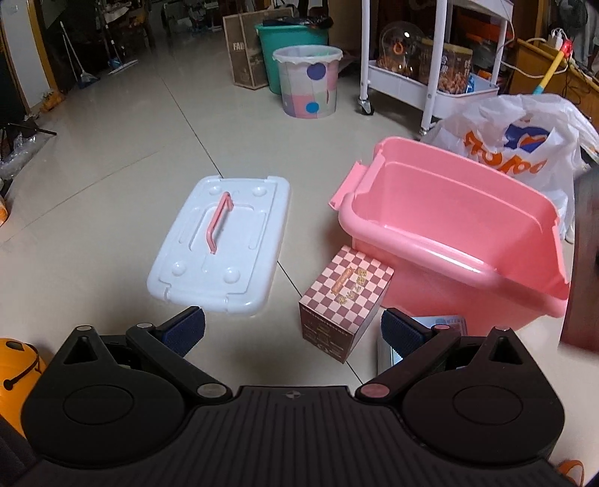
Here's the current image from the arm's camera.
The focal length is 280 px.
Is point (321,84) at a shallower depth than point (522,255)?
Nope.
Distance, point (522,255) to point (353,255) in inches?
~11.2 inches.
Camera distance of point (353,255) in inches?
~11.5 inches.
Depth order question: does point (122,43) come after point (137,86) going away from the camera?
Yep.
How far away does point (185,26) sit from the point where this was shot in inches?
~128.4 inches.
